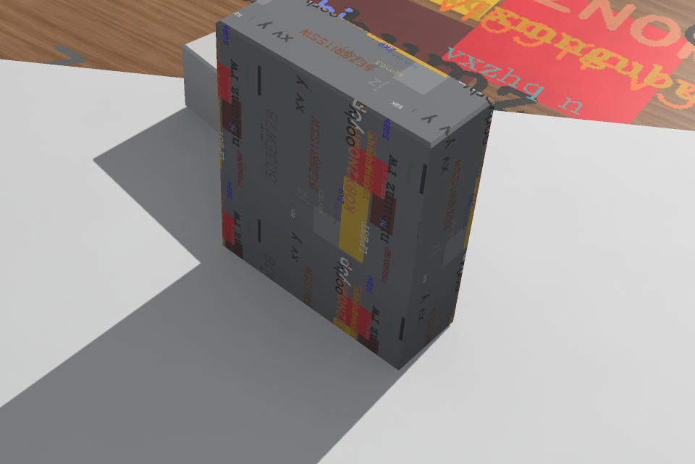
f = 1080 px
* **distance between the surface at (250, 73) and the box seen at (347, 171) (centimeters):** 4
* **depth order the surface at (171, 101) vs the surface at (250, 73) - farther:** surface at (171, 101)
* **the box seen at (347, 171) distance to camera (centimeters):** 28
